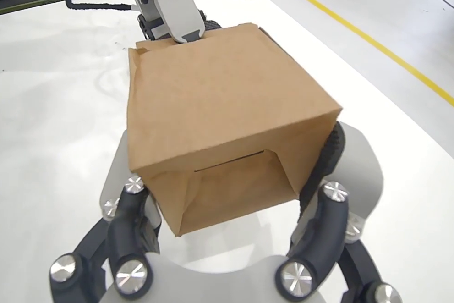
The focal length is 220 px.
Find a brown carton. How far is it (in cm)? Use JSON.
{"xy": [230, 126], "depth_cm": 8.0}
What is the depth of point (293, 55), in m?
0.377
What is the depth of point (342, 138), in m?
0.083
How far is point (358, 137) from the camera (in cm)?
8.2
